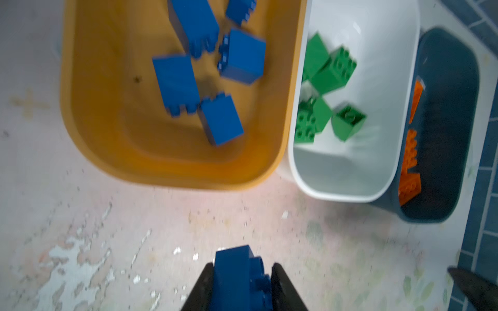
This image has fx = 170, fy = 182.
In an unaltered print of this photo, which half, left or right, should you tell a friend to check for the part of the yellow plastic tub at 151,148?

left

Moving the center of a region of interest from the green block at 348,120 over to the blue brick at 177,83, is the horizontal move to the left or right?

left

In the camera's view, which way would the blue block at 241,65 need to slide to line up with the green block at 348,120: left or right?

right

